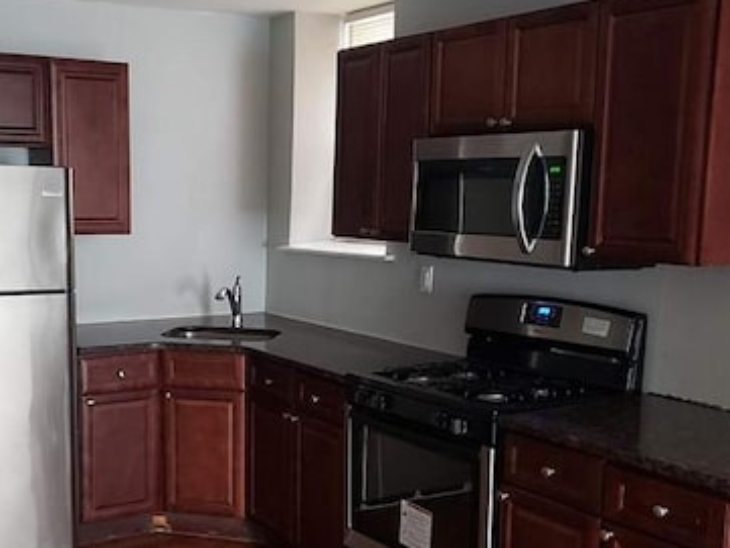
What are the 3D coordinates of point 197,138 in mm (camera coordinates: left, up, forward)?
(820, 660, 4849)

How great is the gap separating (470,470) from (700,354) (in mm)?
772

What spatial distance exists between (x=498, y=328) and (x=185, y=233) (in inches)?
73.2

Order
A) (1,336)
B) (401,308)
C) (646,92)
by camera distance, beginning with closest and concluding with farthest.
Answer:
1. (646,92)
2. (1,336)
3. (401,308)

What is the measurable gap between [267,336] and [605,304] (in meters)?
1.65

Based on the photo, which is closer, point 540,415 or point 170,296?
point 540,415

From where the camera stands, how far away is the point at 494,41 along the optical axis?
331 centimetres

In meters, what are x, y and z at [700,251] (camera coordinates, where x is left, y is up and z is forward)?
(-0.88, 0.05, 2.75)

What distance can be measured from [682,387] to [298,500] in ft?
4.95

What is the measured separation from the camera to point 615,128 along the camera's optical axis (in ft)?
9.60

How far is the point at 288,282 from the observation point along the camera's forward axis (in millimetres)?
4997

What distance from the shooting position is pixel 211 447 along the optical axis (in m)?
4.20

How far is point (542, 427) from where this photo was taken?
9.14ft

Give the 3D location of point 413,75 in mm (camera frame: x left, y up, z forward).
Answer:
(-167, 705, 3659)

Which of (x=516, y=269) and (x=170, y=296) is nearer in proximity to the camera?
(x=516, y=269)

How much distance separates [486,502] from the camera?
293 centimetres

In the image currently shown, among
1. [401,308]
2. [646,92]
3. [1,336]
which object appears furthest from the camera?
[401,308]

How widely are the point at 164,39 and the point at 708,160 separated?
9.28 ft

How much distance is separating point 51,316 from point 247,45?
1.90m

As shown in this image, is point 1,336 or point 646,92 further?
point 1,336

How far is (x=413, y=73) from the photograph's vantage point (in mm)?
3657

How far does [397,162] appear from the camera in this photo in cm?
375

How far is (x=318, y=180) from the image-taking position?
497 cm
